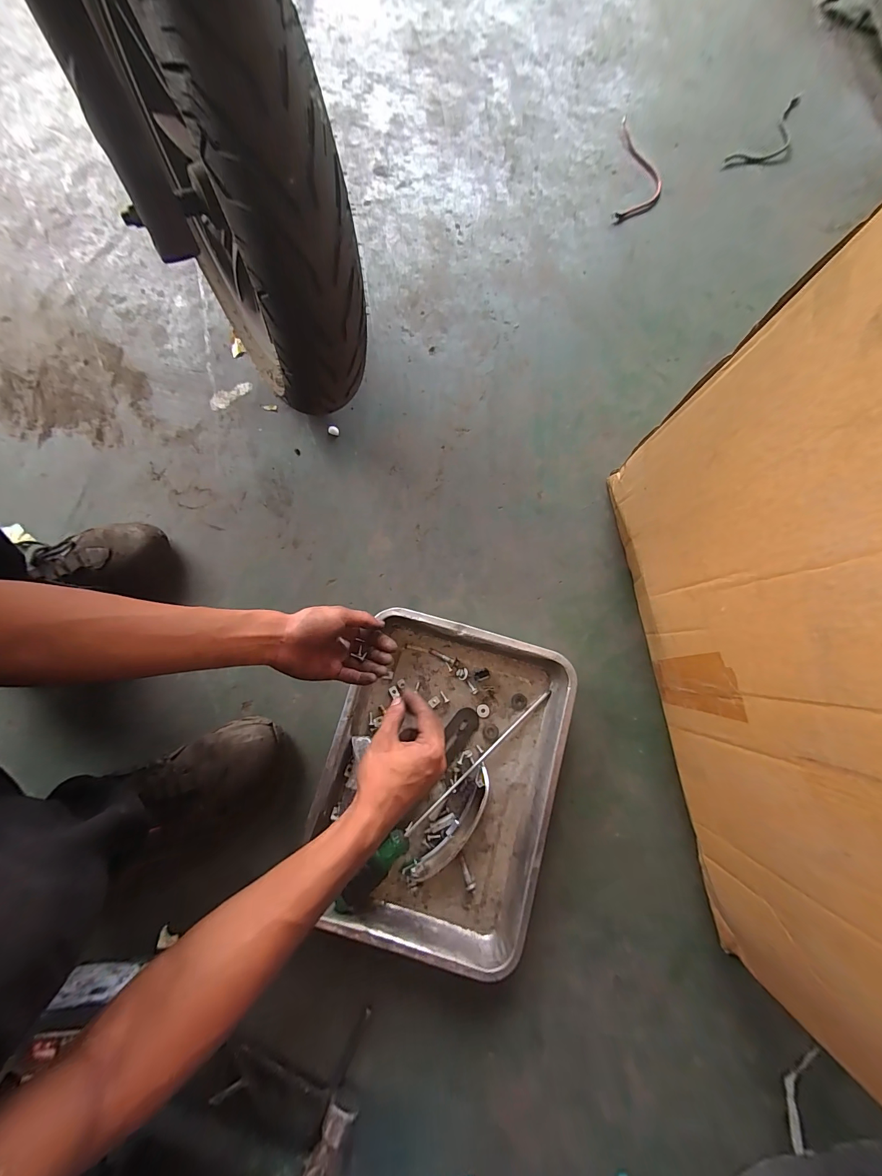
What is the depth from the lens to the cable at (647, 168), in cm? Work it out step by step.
Opposite edges: (625, 116), (615, 225)
True size across the line of sight ≈ 22.0 cm
Size in the image = √((625 − 615)² + (225 − 116)²) = 109 px
Focal length ≈ 380 px
Depth = focal length × true size / size in the image = 380 × 22.0 / 109 = 76.7 cm
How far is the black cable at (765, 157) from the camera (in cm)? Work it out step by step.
Opposite edges: (721, 168), (800, 97)
True size across the line of sight ≈ 21.9 cm
Size in the image = √((800 − 721)² + (168 − 97)²) = 106 px
Depth = focal length × true size / size in the image = 380 × 21.9 / 106 = 78.5 cm
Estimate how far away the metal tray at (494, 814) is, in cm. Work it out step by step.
Opposite edges: (480, 628), (397, 955)
True size across the line of sight ≈ 45.5 cm
Size in the image = √((480 − 397)² + (955 − 628)²) = 337 px
Depth = focal length × true size / size in the image = 380 × 45.5 / 337 = 51.3 cm
